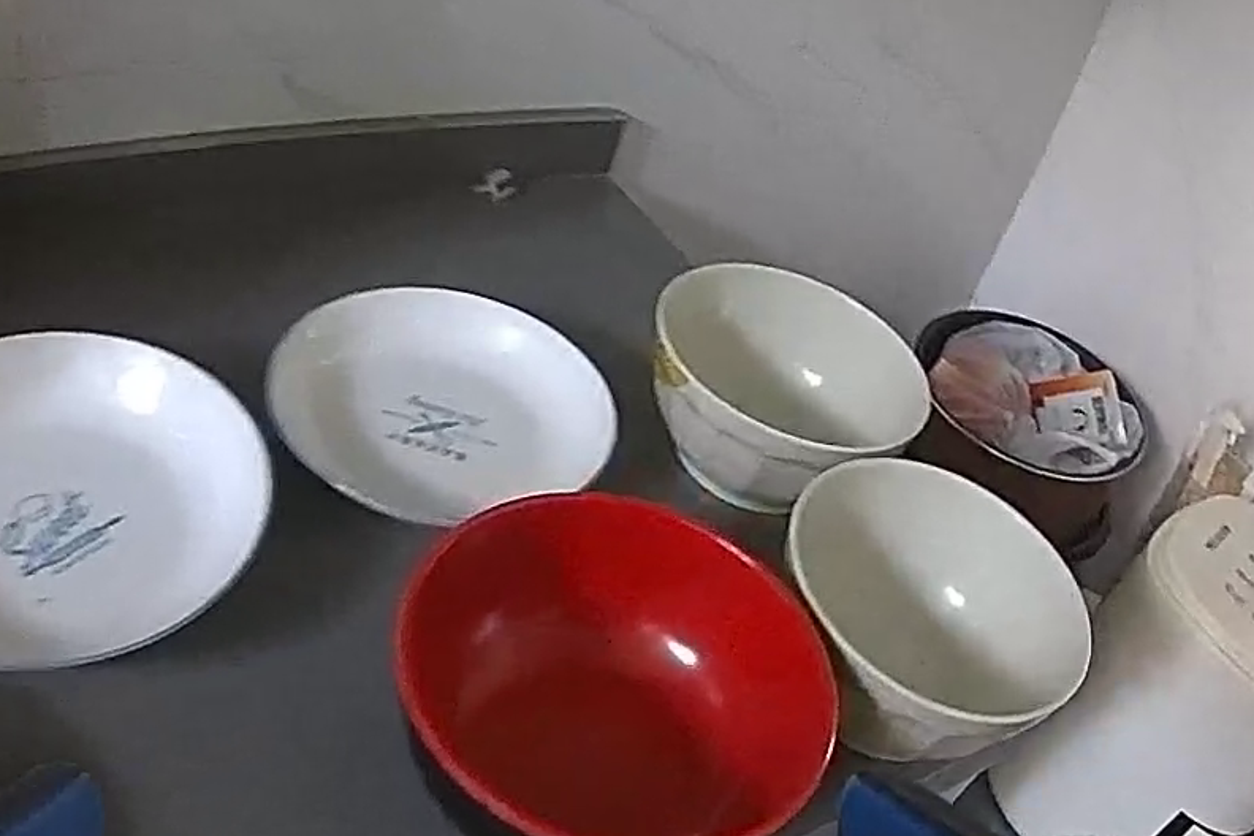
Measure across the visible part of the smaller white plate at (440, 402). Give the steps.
Physical size ≈ 18.1 cm
Opposite edges: (266, 406), (615, 406)
Apparent size = 615 - 266 = 349 px
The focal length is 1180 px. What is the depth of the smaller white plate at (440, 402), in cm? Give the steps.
Depth = focal length * physical size / apparent size = 1180 * 18.1 / 349 = 61.2 cm
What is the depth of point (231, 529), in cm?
52.0
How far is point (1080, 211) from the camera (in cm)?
109.3
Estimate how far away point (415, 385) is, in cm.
63.7
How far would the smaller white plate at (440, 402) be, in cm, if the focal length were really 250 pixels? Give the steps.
Depth = focal length * physical size / apparent size = 250 * 18.1 / 349 = 13.0 cm
